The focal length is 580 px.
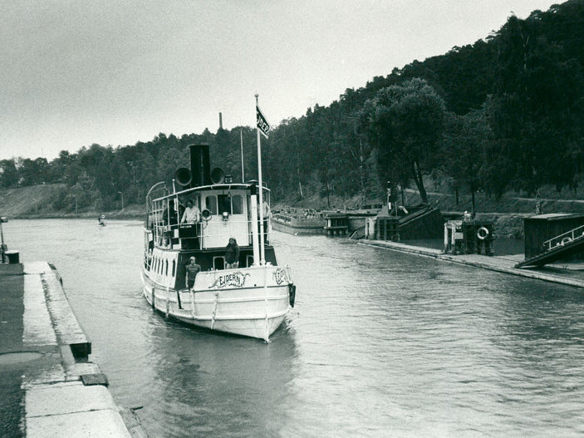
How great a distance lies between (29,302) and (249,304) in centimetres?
786

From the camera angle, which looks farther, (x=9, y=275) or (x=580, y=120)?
(x=9, y=275)

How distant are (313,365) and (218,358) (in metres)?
3.04

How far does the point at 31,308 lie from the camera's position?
19.0 meters

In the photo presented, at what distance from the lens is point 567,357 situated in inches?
647

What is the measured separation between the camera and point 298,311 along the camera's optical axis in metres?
24.9

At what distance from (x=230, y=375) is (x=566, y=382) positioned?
8.68 meters

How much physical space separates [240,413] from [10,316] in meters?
8.43

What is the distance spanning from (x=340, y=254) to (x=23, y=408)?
135ft

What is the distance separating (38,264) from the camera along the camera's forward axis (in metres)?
36.5

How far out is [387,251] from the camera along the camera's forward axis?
51.3 meters

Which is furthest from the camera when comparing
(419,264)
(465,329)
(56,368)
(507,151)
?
(507,151)

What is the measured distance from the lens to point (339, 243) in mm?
60725

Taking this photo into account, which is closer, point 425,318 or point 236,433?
point 236,433

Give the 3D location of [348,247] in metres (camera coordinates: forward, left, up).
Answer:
(56.70, -5.51, -2.75)

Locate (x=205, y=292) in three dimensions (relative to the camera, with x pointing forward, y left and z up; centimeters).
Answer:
(2041, 304, -257)

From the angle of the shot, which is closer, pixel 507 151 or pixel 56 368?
pixel 56 368

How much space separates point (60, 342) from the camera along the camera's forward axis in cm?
1407

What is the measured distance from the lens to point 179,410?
13.5 metres

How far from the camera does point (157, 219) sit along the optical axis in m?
28.4

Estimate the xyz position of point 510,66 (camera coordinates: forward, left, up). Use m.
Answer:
(47.86, -17.98, 12.51)

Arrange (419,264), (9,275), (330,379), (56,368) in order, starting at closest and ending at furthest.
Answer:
(56,368)
(330,379)
(9,275)
(419,264)

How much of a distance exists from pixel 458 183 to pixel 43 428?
6525 cm
